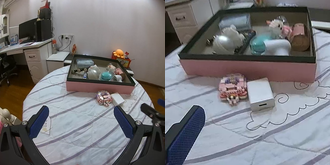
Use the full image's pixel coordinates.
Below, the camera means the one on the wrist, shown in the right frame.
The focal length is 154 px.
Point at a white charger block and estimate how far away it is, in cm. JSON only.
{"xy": [260, 95], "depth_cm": 24.1}
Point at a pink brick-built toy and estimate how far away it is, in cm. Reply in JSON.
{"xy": [232, 88], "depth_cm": 25.6}
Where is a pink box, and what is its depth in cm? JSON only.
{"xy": [246, 67], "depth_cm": 27.5}
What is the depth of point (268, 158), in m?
0.178
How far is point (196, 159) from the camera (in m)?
0.179
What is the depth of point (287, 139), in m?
0.197
